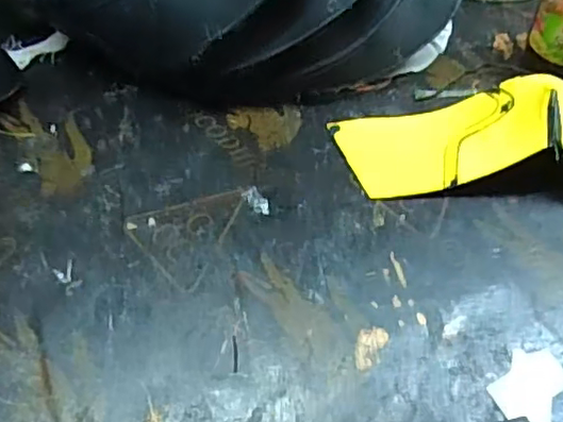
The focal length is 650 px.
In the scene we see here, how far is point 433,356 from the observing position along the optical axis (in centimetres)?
40.4

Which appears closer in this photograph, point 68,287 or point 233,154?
point 68,287

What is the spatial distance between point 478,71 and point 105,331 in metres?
0.355

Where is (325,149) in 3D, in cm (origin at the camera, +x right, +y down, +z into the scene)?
(3.4, -4.8, 50.3)

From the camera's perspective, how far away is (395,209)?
0.467 m

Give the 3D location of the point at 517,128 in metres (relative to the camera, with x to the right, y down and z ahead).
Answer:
(0.166, -0.058, 0.457)

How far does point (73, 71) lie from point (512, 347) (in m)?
0.413

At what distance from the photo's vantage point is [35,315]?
1.433ft

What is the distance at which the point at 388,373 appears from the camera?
40.0 cm

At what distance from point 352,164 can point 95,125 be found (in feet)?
0.692

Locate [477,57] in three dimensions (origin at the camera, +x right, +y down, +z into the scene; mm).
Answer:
(165, -129, 547)

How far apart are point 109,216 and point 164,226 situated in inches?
1.71

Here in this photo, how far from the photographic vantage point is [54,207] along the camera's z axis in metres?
0.485

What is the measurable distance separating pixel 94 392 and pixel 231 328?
9.2 cm

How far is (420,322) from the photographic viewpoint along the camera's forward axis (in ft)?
1.367

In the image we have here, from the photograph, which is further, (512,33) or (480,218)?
(512,33)

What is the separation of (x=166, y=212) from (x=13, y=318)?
125 millimetres

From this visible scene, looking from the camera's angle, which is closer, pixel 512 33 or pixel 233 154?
pixel 233 154

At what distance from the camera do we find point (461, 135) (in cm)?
48.3

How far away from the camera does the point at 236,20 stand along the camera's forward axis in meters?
0.462

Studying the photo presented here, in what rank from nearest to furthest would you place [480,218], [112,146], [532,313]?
[532,313] → [480,218] → [112,146]

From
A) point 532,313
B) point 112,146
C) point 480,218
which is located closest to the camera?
point 532,313

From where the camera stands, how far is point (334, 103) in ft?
1.733
